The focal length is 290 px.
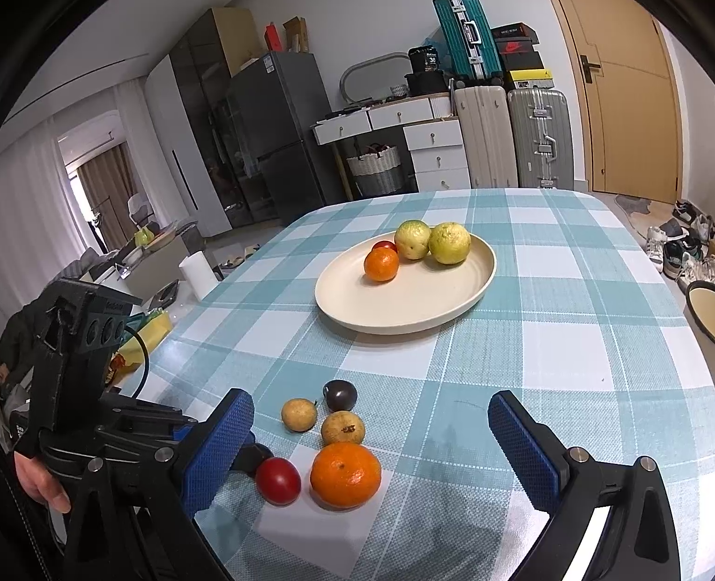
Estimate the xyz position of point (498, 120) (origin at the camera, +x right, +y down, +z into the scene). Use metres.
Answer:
(0.752, -0.961, 1.236)

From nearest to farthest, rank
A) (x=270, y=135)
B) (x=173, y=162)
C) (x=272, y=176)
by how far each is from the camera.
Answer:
(x=270, y=135) < (x=272, y=176) < (x=173, y=162)

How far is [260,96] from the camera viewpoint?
170.6 cm

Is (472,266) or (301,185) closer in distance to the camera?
(472,266)

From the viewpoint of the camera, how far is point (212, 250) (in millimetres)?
2678

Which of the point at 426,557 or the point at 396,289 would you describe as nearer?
the point at 426,557

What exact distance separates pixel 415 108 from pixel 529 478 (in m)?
1.809

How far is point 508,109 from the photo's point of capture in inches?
46.84

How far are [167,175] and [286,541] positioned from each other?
12.253 feet

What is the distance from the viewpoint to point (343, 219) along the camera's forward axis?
1.935ft

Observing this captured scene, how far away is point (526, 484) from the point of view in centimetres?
6.4

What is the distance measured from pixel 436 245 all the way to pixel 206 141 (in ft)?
9.508

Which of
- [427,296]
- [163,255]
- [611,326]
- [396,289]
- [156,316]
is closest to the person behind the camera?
[611,326]

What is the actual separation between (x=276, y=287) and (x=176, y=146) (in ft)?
10.508

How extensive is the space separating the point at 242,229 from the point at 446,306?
2993mm

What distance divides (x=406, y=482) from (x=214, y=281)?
2.261 ft

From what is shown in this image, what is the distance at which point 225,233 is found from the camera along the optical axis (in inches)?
117.99

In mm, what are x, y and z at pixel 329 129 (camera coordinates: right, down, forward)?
(-200, -1084, 1702)

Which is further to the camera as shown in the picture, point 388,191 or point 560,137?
point 388,191

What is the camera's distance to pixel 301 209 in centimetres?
219.5

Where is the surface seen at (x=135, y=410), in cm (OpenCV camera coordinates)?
(-16.8, 8.4, 15.2)

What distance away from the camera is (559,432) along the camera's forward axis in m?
0.131

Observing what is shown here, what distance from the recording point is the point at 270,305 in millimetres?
374
